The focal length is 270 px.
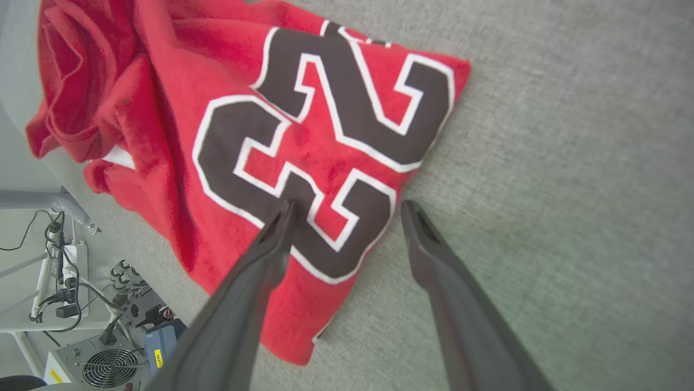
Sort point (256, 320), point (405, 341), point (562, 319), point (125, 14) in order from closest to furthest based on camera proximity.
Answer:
point (256, 320), point (562, 319), point (405, 341), point (125, 14)

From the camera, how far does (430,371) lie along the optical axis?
4.45 inches

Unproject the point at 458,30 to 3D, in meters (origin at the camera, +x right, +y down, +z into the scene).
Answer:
(0.046, -0.066, 0.106)

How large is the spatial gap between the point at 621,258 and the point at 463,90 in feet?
0.267

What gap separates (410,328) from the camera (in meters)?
0.116

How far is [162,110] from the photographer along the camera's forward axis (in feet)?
0.447

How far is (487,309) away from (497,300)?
47 millimetres

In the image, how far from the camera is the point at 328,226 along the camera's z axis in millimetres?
102

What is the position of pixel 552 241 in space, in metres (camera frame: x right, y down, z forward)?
(0.076, 0.018, 0.094)

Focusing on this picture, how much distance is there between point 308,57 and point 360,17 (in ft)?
0.127

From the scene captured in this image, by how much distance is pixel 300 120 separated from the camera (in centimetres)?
10.8

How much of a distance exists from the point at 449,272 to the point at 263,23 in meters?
0.137

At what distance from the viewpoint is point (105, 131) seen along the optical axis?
13.6 cm

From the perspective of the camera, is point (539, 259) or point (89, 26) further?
point (89, 26)

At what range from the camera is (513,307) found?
0.326 ft

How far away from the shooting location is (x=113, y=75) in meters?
0.134

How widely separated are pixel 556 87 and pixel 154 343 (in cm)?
60.3

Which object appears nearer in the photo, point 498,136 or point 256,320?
point 256,320

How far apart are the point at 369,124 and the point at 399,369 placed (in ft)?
0.357

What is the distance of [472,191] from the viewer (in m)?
0.104

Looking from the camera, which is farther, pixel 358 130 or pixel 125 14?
pixel 125 14

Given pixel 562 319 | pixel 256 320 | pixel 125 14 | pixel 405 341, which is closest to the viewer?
pixel 256 320

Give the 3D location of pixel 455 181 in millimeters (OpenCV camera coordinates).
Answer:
(45, -4, 106)
